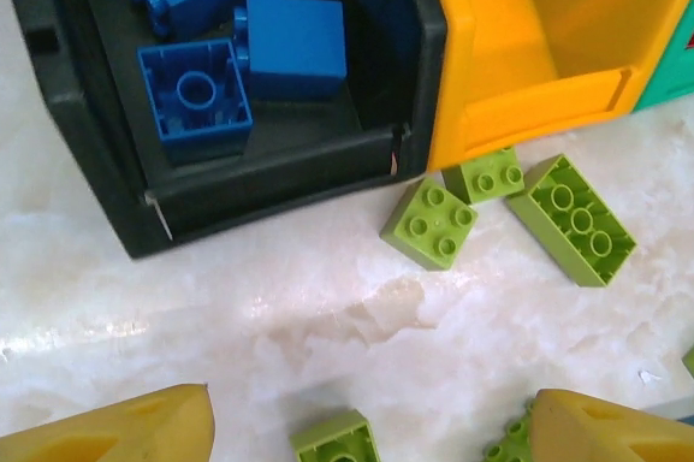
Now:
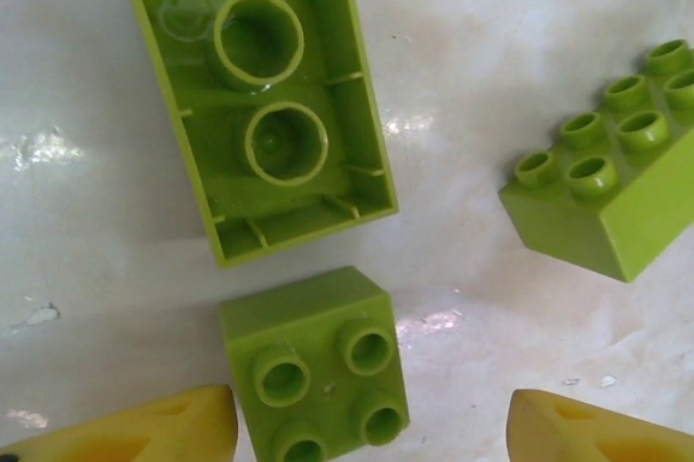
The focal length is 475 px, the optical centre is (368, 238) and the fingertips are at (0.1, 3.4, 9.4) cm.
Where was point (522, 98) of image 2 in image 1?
[463, 438]
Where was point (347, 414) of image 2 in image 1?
out of view
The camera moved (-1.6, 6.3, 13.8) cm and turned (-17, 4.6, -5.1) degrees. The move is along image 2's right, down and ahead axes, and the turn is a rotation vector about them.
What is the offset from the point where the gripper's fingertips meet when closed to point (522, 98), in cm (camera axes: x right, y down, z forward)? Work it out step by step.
Match in image 1: (463, 438)
Lens distortion: small
Without the rotation = (463, 438) rotated by (17, -4.6, 5.1) degrees = (408, 291)
Shift in y = 291 - 98 = 193 px
Pixels from centre = 291 - 238 = 53 px
Depth = (focal length × move down - pixels from centre × move ahead) / shift = (475 × 6.3 - 53 × 13.8) / 193 = (2992.5 - 731.4) / 193 = 2261.1 / 193 = 11.7 cm
Right of the camera = (x - centre x) × depth / focal length = (522 - 368) × 11.7 / 475 = 3.8 cm
Down from the camera = (y - centre y) × depth / focal length = (98 - 238) × 11.7 / 475 = -3.4 cm
Offset = (right, down, depth) - fingertips = (3.8, -3.4, 11.7) - (0.1, 3.4, 9.4) = (3.7, -6.8, 2.3) cm
Would the fingertips close on that exact spot? no
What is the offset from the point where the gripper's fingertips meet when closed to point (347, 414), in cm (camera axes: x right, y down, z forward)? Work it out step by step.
Match in image 1: out of view, so can't triangulate
Estimated depth ≈ 9.1 cm
Right of the camera = (x - centre x) × depth / focal length = (347 - 368) × 9.1 / 475 = -0.4 cm
Down from the camera = (y - centre y) × depth / focal length = (414 - 238) × 9.1 / 475 = 3.4 cm
Offset = (right, down, depth) - fingertips = (-0.4, 3.4, 9.1) - (0.1, 3.4, 9.4) = (-0.5, 0.0, -0.3) cm
Would the fingertips close on that exact spot? yes
